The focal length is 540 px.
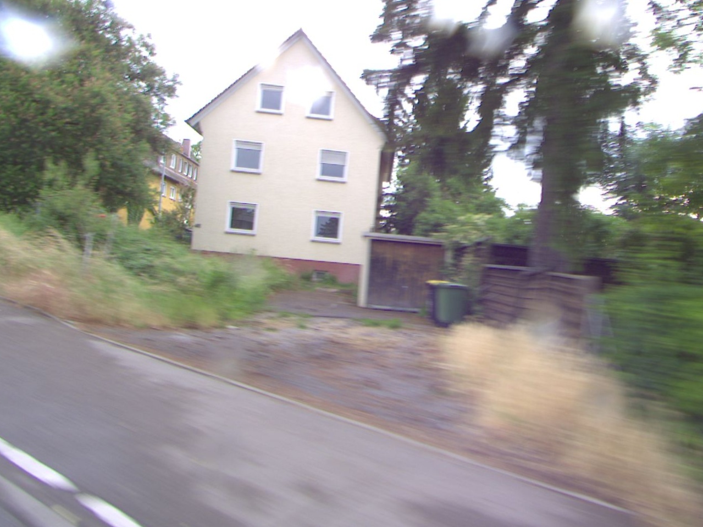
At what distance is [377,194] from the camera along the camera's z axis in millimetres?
28343

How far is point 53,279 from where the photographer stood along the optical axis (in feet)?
30.1

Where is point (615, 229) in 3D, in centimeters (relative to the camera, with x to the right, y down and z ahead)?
(780, -95, 1525)

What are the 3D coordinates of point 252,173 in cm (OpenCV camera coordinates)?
(-438, -390, 2534)

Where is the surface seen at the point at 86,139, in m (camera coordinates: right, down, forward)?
(-9.38, -4.26, 20.78)

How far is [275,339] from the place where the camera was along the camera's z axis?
9.76 m

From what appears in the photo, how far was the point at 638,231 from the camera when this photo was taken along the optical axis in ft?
46.0

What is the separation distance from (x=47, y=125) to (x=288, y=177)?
1042cm

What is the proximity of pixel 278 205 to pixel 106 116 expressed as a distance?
9035mm

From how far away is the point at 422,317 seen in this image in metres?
15.5

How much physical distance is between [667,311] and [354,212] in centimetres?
2126

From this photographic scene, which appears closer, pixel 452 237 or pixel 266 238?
pixel 452 237

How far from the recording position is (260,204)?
2532cm

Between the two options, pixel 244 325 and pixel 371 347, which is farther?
pixel 244 325

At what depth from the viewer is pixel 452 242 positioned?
16252 mm

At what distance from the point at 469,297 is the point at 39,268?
8.76 m

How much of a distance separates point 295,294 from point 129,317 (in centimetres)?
1046

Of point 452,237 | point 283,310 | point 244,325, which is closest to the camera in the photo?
point 244,325

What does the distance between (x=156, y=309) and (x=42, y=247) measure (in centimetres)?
313

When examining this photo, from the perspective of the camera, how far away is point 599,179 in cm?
727

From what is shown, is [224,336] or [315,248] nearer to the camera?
[224,336]

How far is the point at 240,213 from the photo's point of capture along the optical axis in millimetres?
29983

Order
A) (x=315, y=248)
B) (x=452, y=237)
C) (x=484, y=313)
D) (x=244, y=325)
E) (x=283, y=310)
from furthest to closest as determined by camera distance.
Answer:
(x=315, y=248)
(x=452, y=237)
(x=283, y=310)
(x=484, y=313)
(x=244, y=325)
